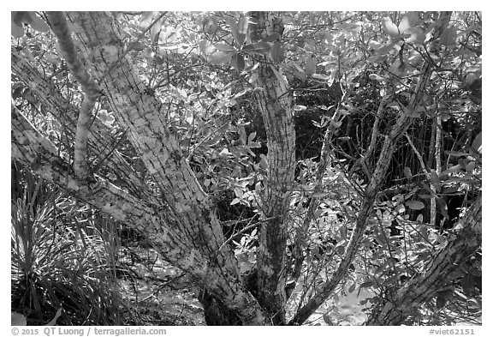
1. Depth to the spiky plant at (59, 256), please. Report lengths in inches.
153.8 in.
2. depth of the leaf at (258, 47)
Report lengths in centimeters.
272.8 cm.
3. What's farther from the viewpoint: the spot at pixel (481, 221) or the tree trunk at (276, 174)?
The tree trunk at (276, 174).
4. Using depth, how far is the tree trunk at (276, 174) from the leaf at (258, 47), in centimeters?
87.7 cm.
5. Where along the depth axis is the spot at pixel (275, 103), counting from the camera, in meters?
3.259 m.
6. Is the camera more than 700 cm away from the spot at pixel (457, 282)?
No.
